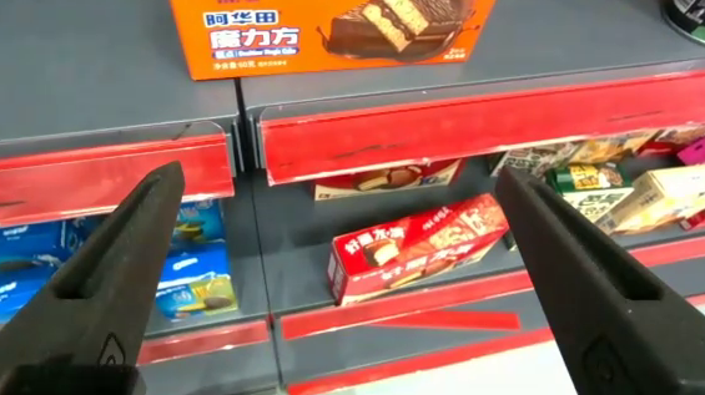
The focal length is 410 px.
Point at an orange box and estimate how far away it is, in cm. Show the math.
Position in the image: (272, 19)
Opposite edges: (176, 22), (483, 22)
Size in the image = 483 - 176 = 307 px
True size ~ 18.3 cm
Distance from the camera = focal length * true size / size in the image = 410 * 18.3 / 307 = 24.4 cm
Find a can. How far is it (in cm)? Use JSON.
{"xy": [691, 3], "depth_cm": 29.7}
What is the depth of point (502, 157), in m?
0.67
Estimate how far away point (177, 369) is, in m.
0.78
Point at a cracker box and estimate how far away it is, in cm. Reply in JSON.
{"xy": [403, 251], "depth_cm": 53.5}
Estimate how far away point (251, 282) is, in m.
0.61
